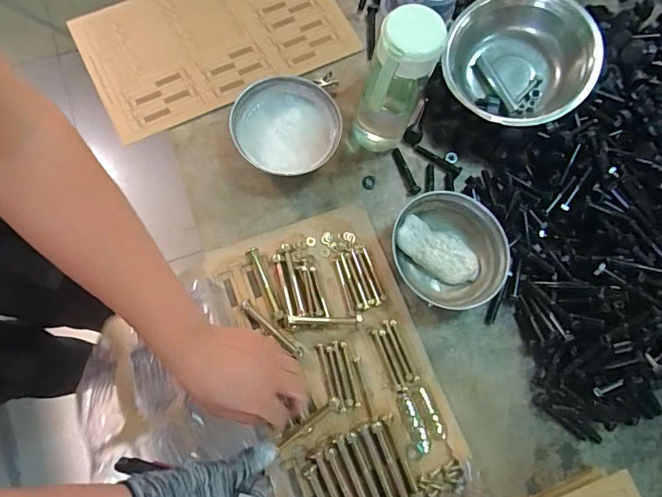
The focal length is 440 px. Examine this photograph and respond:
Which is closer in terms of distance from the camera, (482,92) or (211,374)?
(211,374)

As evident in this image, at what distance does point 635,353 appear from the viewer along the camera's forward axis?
0.538 meters

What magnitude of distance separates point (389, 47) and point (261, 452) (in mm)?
437

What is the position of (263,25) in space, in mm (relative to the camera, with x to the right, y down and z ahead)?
(-107, -350, 682)

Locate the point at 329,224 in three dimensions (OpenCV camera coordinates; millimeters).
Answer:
(-2, -32, 596)

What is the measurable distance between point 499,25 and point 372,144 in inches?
10.24

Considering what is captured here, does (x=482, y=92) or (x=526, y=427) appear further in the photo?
(x=482, y=92)

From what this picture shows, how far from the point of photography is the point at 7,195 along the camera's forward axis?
307 mm

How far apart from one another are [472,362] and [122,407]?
43.3 centimetres

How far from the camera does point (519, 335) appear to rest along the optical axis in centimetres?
59.4

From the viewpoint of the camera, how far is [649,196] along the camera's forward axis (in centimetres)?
61.0

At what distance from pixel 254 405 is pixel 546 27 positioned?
64.1cm

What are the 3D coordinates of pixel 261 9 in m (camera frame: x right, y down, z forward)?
(-0.111, -0.380, 0.691)

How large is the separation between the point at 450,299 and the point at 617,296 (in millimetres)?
199

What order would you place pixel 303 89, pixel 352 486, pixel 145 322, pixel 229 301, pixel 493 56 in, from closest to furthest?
1. pixel 145 322
2. pixel 352 486
3. pixel 229 301
4. pixel 303 89
5. pixel 493 56

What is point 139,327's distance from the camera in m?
0.374

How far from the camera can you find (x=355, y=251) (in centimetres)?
59.0

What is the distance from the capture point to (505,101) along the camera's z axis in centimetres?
64.9

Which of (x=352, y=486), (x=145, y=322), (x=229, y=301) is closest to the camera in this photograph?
(x=145, y=322)

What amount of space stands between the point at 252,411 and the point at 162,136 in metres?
0.401

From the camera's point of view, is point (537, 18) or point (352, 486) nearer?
point (352, 486)

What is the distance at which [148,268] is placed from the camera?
362 millimetres

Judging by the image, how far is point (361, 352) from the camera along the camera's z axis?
0.553m
